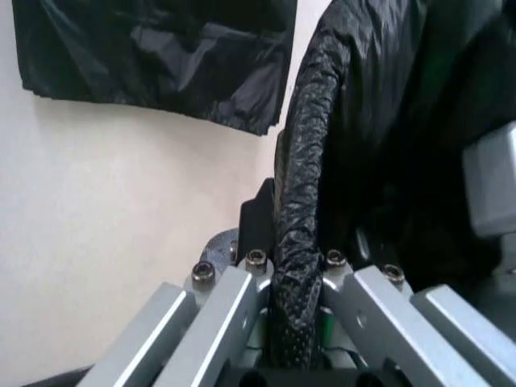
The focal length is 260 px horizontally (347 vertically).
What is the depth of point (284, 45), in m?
0.33
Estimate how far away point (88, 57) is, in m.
0.30
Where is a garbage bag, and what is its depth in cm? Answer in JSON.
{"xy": [206, 60], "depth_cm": 33.0}
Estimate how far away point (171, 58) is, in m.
0.33
